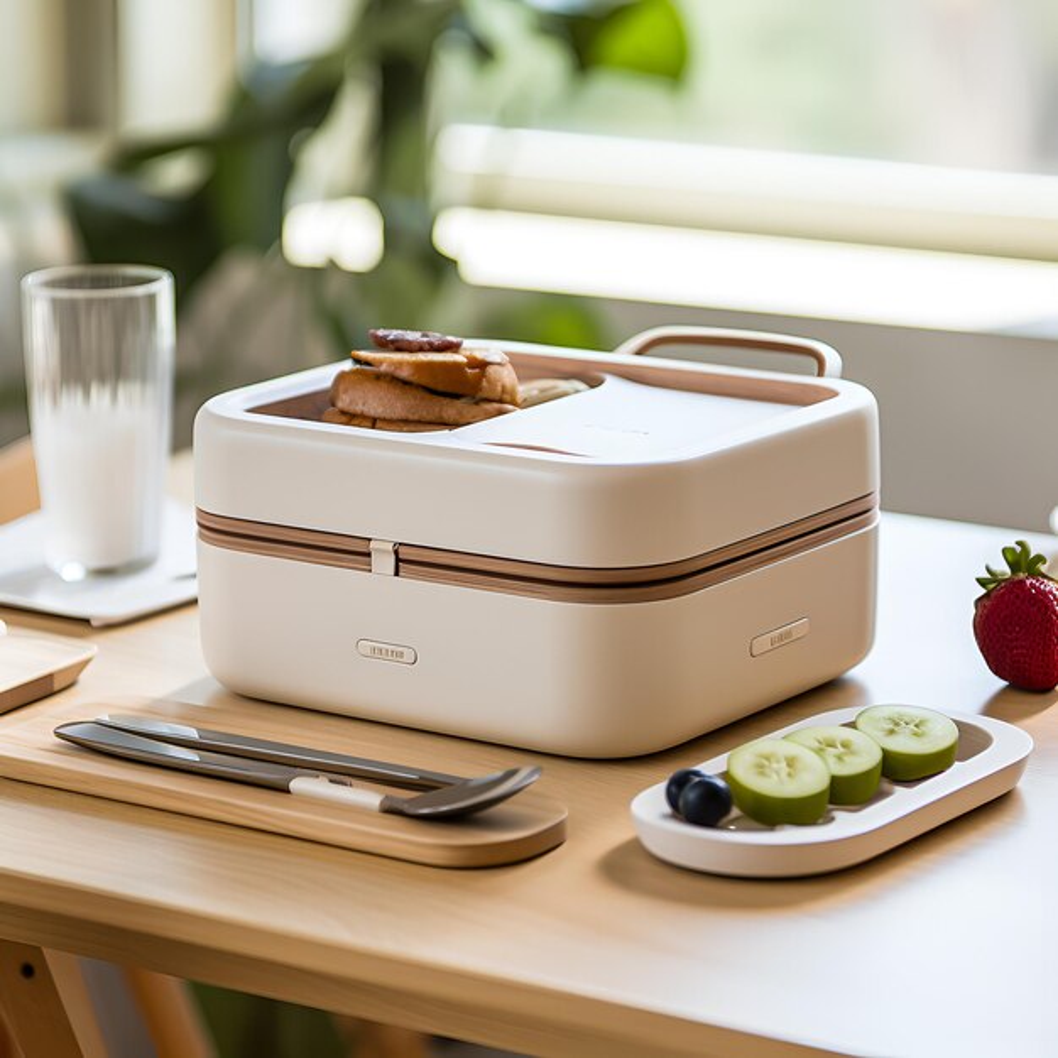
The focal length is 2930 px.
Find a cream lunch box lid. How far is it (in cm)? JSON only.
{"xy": [555, 463], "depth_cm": 101.1}
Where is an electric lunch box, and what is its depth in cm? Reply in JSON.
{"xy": [550, 546], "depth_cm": 101.4}
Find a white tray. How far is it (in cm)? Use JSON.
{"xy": [839, 823], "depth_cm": 96.1}
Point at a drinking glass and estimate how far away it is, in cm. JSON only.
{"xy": [100, 411], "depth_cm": 124.4}
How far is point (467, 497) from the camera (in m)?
1.027
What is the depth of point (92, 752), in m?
1.034
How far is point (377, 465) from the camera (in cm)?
104.5
